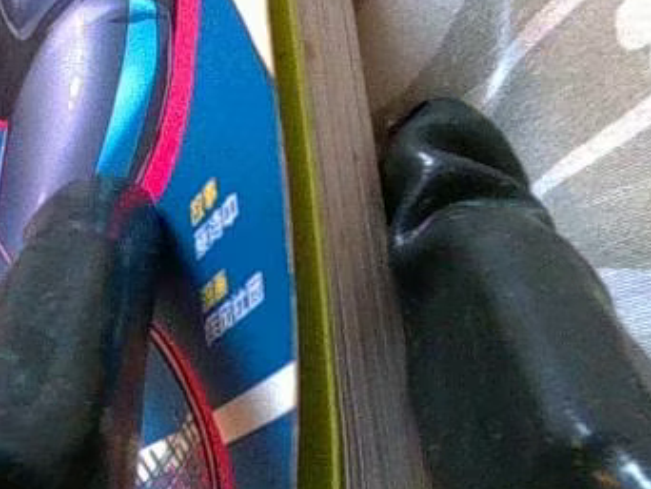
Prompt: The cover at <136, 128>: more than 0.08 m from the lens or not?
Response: Yes

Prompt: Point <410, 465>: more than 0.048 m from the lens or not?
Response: Yes

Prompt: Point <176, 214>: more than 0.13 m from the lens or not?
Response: No

